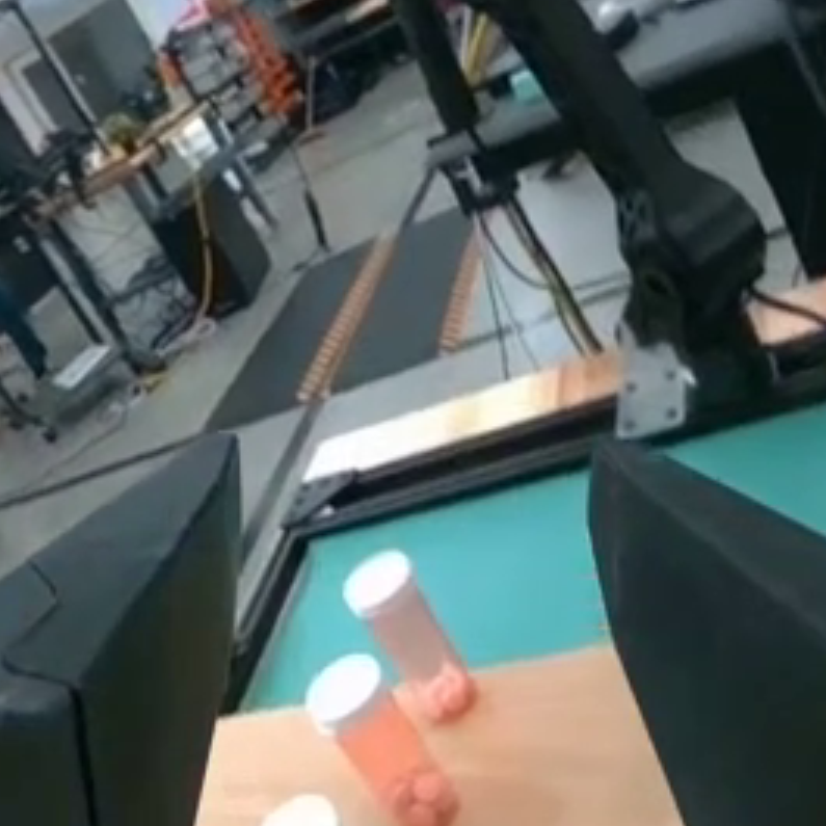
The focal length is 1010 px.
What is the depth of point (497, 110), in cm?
120.4
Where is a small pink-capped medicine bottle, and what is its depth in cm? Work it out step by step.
Position in the image: (384, 593)
Opposite edges: (366, 559), (451, 718)
Apparent size = √((451 - 366)² + (718 - 559)²) = 180 px
True size ≈ 6.8 cm
Distance = focal length · true size / apparent size = 1010 · 6.8 / 180 = 38.2 cm
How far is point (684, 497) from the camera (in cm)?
8.9
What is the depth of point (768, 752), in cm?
7.2
